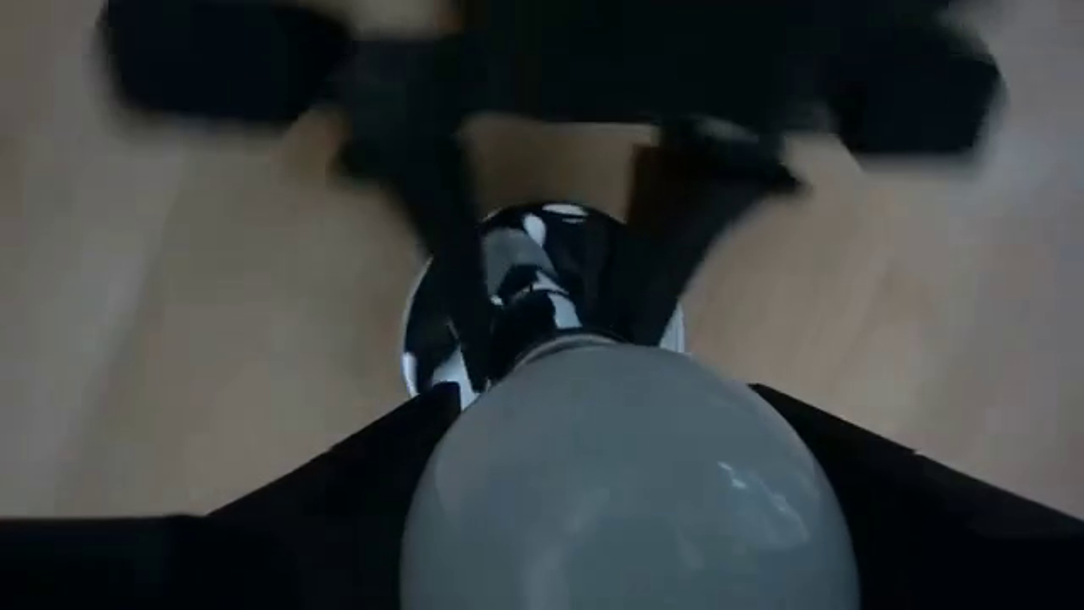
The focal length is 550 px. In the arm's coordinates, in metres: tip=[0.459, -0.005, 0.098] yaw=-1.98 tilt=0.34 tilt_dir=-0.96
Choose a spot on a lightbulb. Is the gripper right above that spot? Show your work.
Lightbulb: at (627, 483)
Where the gripper would land: (600, 401)
Error right in the picture ≈ -0.009 m, ignoring height (the point only appears right of the landing spot because of the viewpoint)
Error up in the picture ≈ 0.001 m
Picture right, in the arm's axes = (cos(yaw), sin(yaw)) = (cos(-1.98), sin(-1.98)) = (-0.398, -0.917)
Picture up, in the arm's axes = (-sin(yaw), cos(yaw)) = (0.917, -0.398)
Move = error right · picture right + error up · picture up = -0.009 · (-0.398, -0.917) + 0.001 · (0.917, -0.398) = (0.004, 0.008) m
Target = tip + move = (0.459, -0.005) + (0.004, 0.008) = (0.463, 0.003) m
Length of the move = √(0.004² + 0.008²) = 0.009 m
Lined up (within 0.02 m)? 0.009 < 0.02, so yes
